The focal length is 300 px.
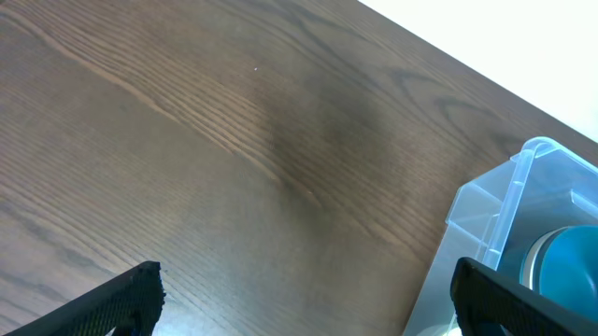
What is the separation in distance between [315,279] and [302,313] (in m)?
0.041

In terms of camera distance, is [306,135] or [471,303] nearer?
[471,303]

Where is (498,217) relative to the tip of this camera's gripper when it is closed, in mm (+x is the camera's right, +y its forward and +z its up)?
(193, 197, -13)

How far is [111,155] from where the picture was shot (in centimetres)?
37.3

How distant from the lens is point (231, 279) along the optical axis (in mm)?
357

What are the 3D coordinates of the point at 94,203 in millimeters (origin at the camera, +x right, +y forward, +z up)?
(-242, 354, -42)

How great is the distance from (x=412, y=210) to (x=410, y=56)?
0.260m

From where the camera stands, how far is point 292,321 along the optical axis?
1.166ft

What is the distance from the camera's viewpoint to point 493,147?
1.575 feet

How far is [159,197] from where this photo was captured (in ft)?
1.210

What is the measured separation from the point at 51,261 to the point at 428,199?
0.471 meters

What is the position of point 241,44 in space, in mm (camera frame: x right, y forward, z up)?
(-89, 452, 186)

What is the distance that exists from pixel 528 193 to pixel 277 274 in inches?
13.34

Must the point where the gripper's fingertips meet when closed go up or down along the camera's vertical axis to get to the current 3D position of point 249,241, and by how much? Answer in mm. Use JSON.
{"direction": "down", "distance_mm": 56}

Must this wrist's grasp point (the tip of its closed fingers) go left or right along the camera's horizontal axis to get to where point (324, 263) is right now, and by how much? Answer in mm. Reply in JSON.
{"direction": "right", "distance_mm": 31}

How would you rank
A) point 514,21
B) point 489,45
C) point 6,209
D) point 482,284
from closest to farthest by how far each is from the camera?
point 482,284 → point 6,209 → point 514,21 → point 489,45

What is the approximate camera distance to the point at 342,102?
0.454 meters

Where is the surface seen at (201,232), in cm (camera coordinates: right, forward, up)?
(-12.0, 36.6, -7.8)

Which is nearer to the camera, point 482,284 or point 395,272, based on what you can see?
point 482,284

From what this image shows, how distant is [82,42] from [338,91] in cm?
36.2

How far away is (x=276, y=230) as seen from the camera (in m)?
0.383

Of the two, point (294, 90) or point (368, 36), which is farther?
point (368, 36)

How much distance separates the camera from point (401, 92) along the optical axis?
0.478 m

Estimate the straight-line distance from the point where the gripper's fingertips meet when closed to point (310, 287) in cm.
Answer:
29.7

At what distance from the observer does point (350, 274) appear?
383mm

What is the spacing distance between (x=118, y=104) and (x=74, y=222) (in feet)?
0.511

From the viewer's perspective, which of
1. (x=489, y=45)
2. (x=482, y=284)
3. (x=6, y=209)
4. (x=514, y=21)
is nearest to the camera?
(x=482, y=284)
